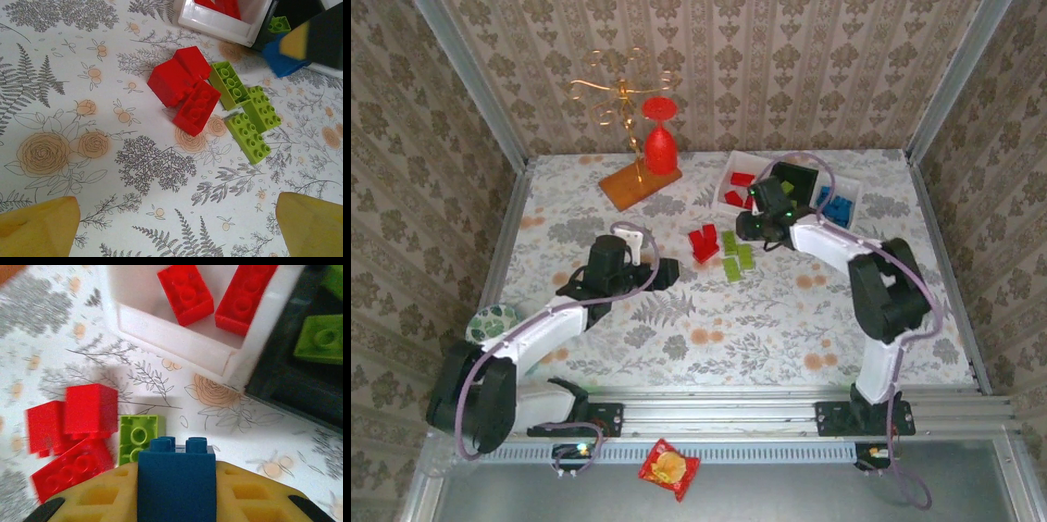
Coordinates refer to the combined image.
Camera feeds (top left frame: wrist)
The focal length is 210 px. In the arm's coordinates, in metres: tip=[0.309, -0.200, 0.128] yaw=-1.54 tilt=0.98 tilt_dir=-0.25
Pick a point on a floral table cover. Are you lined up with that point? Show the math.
Floral table cover: at (107, 134)
Where the gripper would land if it went straight down: (130, 220)
Offset right in the picture ≈ -0.030 m
Offset up in the picture ≈ 0.079 m
Picture right, in the arm's axes = (cos(yaw), sin(yaw)) = (cos(-1.54), sin(-1.54)) = (0.031, -1.000)
Picture up, in the arm's axes = (-sin(yaw), cos(yaw)) = (1.000, 0.031)
Move = offset right * picture right + offset up * picture up = -0.030 * (0.031, -1.000) + 0.079 * (1.000, 0.031) = (0.078, 0.032) m
Target = tip + move = (0.309, -0.200) + (0.078, 0.032) = (0.387, -0.168) m
Length of the move = sqrt(0.078^2 + 0.032^2) = 0.084 m
Lined up (within 0.02 m)? 0.084 >= 0.02, so no
